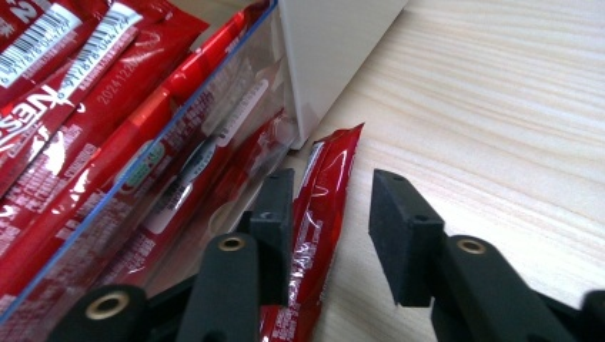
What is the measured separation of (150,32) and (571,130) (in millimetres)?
185

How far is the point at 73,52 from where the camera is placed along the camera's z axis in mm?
106

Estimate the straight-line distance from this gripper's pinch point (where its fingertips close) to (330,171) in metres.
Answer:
0.013

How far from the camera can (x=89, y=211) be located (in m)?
0.064

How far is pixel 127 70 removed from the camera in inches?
3.26

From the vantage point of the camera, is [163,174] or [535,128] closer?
[163,174]

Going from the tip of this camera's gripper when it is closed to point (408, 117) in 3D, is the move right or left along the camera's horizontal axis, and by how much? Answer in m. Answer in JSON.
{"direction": "right", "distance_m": 0.047}

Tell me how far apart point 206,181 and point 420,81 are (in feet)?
0.450

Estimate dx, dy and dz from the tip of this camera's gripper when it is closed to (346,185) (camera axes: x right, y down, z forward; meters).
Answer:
(0.008, -0.001, 0.007)

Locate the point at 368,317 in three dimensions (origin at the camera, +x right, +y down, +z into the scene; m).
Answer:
(0.025, 0.054, 0.113)

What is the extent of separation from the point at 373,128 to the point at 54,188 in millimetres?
131

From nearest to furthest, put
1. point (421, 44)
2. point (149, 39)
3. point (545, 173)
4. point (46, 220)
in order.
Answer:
1. point (46, 220)
2. point (149, 39)
3. point (545, 173)
4. point (421, 44)

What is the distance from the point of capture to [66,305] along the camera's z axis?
0.067 m

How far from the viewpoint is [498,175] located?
13.9 centimetres

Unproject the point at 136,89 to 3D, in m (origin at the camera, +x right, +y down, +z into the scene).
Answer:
(-0.045, -0.022, 0.083)

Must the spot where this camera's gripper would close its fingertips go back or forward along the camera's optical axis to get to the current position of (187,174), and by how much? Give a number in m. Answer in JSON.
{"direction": "back", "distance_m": 0.028}

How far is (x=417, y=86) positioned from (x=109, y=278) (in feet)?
0.543

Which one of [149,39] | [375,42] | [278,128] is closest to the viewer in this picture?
[149,39]

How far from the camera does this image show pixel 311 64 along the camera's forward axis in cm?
10.7

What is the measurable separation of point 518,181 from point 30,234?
0.168 m

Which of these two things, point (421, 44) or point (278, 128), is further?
point (421, 44)

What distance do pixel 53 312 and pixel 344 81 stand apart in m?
0.130

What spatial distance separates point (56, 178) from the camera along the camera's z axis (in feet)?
0.243

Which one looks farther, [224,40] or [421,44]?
[421,44]

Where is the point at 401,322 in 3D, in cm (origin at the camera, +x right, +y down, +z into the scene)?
(3.6, 5.5, 11.1)

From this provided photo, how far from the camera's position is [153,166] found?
0.072m

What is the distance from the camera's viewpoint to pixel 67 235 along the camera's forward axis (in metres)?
0.062
